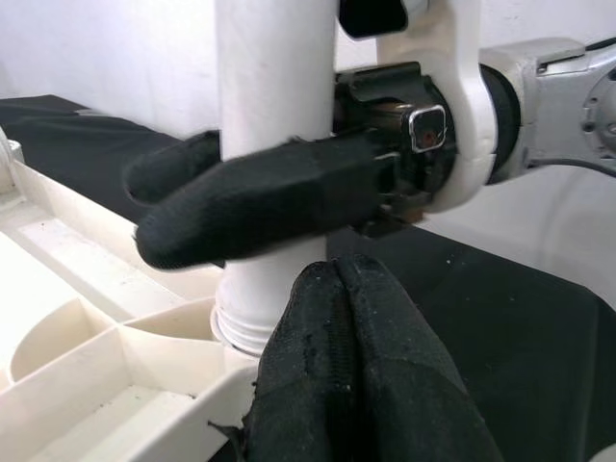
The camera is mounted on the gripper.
pixel [97, 262] to pixel [265, 184] depth separation (millimeters):
165
estimated depth of pixel [10, 191] (millimeters):
319
pixel [250, 131] depth estimate (millimeters):
109
farther object (pixel [202, 244] | pixel [179, 390]):
pixel [179, 390]
lens-to-pixel [389, 216] distance (millimeters):
116
line length pixel [202, 244] to pixel [97, 262] (millimeters):
203
